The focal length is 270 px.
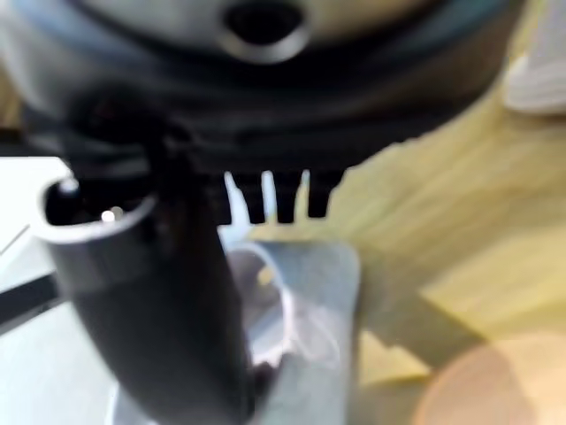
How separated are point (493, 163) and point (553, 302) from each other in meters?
0.093

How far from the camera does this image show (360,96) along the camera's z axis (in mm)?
47

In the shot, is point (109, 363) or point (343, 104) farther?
point (109, 363)

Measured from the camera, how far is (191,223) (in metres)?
0.064

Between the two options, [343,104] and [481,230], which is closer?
[343,104]

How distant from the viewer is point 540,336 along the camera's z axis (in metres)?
0.100

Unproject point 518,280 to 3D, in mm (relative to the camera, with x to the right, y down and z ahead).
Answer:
(106, 27, 120)

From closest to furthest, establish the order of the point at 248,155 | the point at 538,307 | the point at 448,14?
1. the point at 448,14
2. the point at 248,155
3. the point at 538,307

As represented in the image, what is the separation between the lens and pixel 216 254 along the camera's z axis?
7.2 cm

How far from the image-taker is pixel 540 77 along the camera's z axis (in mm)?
133

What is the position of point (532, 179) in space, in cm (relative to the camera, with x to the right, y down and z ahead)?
(13.1, -2.2, 14.0)

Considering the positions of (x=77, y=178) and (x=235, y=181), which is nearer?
(x=77, y=178)

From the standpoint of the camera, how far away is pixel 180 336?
6.9 centimetres

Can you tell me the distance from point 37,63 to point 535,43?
20.3cm

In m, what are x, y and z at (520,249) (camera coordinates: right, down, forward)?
(0.113, 0.013, 0.127)

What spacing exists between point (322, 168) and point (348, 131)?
0.016m

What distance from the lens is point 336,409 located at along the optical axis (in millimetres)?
130

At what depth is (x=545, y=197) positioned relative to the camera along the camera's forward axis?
5.12 inches

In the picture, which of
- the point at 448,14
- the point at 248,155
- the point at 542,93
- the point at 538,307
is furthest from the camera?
the point at 542,93

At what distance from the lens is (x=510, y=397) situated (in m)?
0.094

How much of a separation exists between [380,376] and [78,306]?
14.2 centimetres

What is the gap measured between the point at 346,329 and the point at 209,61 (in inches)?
5.67

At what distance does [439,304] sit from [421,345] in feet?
0.079
